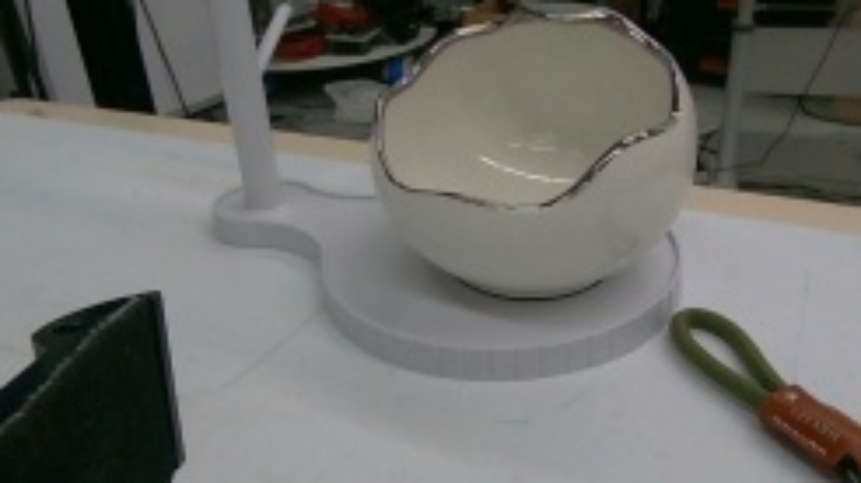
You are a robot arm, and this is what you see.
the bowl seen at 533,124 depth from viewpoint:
36 cm.
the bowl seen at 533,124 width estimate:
13 cm.
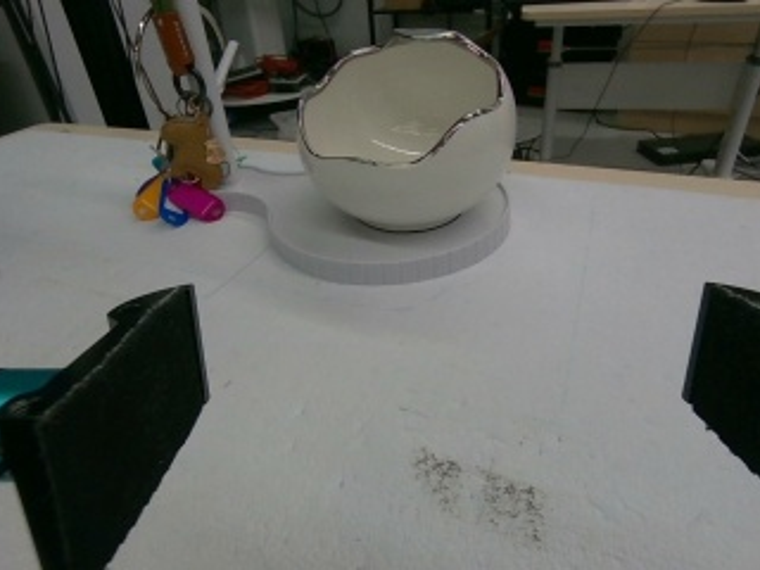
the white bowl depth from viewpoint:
36 cm.
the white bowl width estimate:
13 cm.
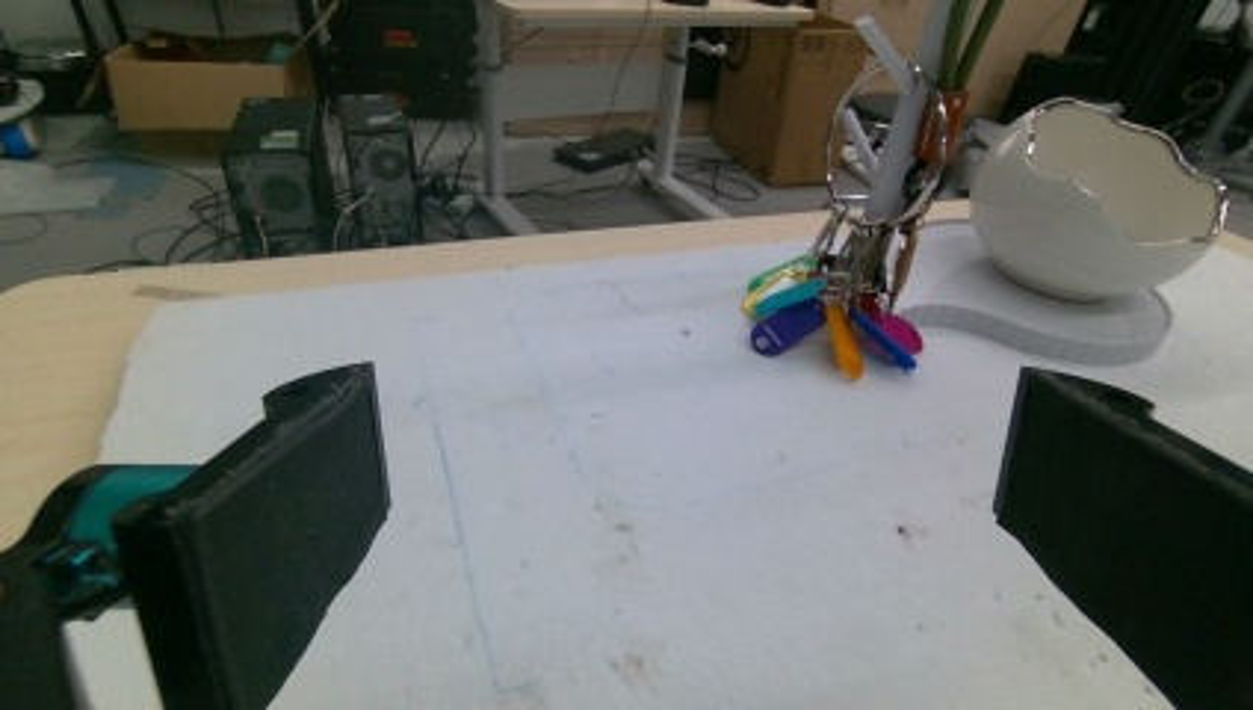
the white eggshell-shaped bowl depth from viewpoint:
35 cm.
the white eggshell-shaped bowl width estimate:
13 cm.
